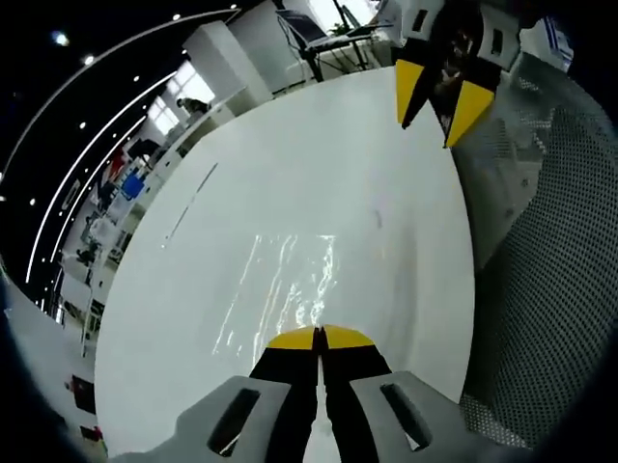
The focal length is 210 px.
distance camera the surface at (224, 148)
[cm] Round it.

about 61 cm

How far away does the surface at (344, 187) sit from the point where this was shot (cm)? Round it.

about 26 cm

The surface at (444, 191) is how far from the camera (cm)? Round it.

about 19 cm

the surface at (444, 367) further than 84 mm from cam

yes

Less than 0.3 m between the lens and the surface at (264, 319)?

yes

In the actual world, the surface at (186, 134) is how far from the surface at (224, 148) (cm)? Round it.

about 267 cm

